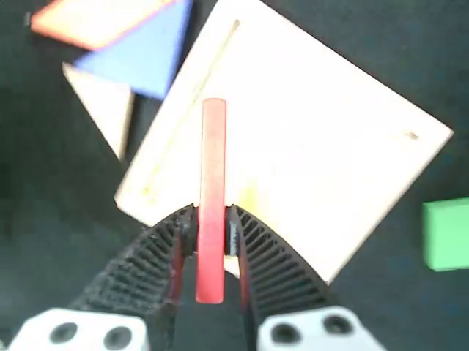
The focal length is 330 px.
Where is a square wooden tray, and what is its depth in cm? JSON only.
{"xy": [308, 145], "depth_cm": 16.9}
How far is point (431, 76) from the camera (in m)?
0.16
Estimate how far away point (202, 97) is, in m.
0.16
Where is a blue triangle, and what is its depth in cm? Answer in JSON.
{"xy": [140, 55], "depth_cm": 15.6}
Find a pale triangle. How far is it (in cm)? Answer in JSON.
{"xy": [105, 105], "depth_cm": 16.5}
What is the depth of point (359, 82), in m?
0.16
